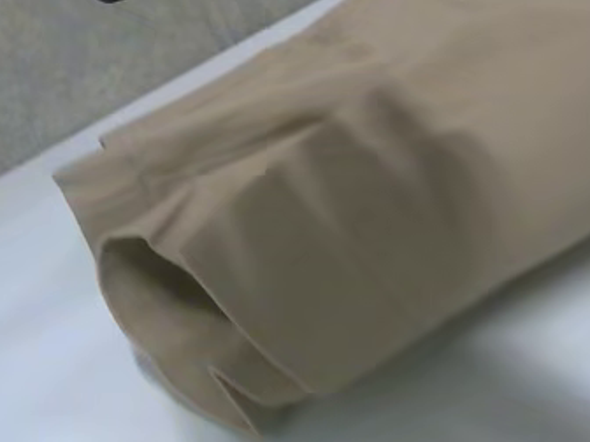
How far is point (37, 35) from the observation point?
0.644 m

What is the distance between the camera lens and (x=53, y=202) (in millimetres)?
567

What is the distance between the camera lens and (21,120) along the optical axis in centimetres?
66.4

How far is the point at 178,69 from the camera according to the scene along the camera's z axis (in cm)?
69.8

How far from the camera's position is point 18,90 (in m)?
0.654

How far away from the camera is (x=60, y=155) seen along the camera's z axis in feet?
2.137
